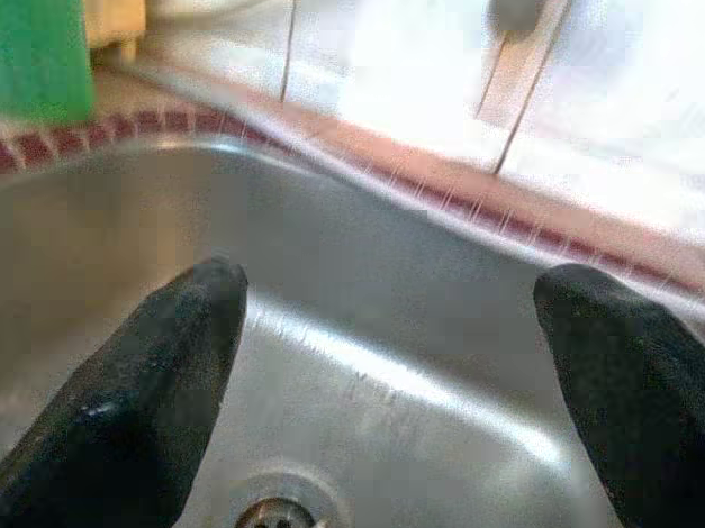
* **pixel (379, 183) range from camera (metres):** 0.292
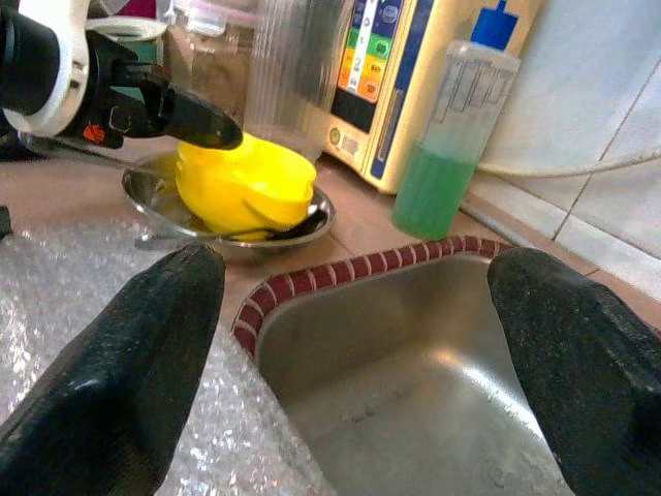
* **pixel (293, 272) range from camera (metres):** 0.310
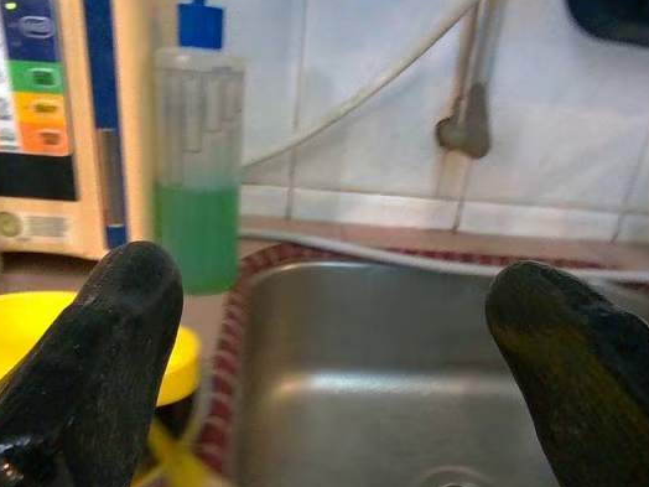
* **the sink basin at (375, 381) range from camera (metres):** 0.521
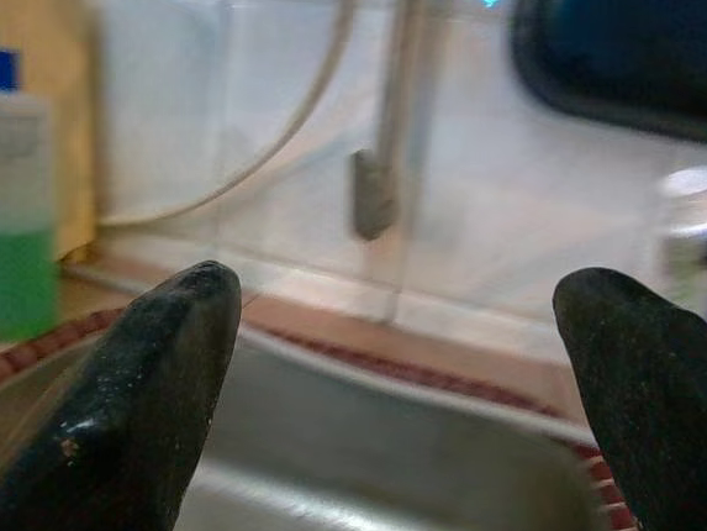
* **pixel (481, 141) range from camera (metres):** 0.411
